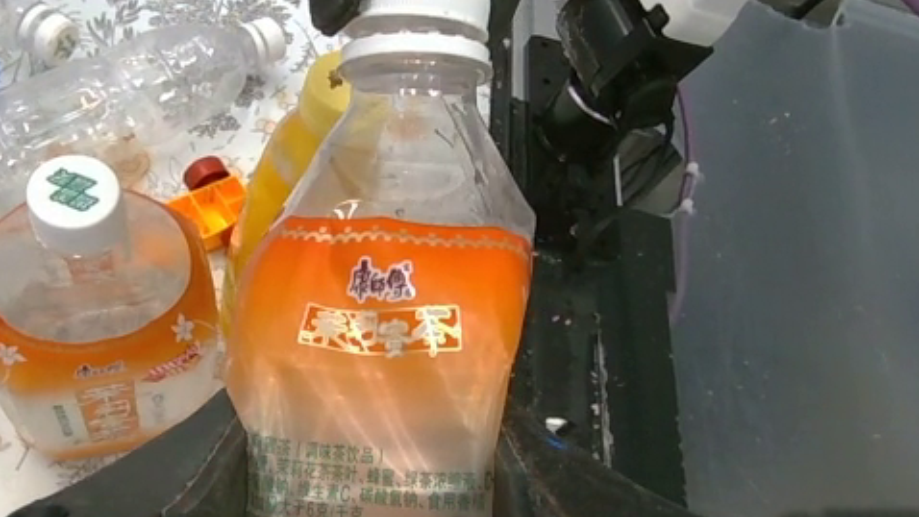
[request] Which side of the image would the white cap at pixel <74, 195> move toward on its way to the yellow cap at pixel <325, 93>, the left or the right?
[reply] right
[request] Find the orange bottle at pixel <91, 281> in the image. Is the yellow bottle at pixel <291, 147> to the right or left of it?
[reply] right
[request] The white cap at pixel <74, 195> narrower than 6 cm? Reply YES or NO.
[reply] YES
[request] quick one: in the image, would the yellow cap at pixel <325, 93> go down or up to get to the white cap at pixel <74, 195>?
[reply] down
